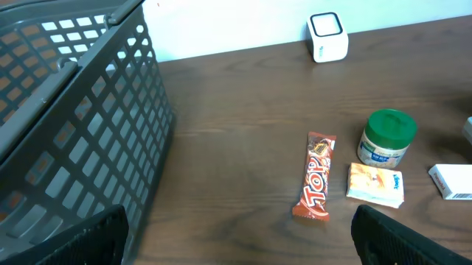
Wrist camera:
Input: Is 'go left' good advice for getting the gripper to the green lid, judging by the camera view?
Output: No.
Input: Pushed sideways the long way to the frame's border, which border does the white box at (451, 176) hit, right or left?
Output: Left.
